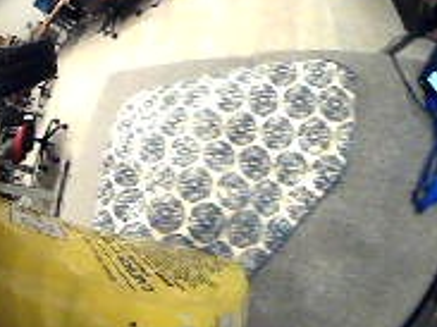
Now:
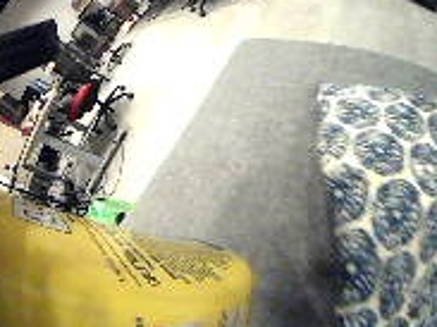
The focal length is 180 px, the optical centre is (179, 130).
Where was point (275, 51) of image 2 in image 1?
[121, 80]
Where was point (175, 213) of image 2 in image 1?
[85, 187]
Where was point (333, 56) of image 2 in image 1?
[144, 76]
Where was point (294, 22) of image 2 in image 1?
[187, 30]
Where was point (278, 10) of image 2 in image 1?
[174, 22]
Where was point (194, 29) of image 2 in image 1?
[109, 52]
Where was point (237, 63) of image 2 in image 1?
[105, 92]
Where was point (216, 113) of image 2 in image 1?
[96, 126]
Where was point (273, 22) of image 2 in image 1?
[170, 34]
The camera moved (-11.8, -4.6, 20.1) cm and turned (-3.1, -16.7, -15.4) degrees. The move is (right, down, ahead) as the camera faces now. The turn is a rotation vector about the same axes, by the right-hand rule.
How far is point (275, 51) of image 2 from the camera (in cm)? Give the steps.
Same point in image 1: (121, 80)
Lens distortion: too large to triangulate
Estimated depth ≈ 23.1 cm
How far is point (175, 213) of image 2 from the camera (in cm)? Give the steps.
Same point in image 1: (85, 187)
Lens distortion: too large to triangulate
Estimated depth ≈ 22.3 cm
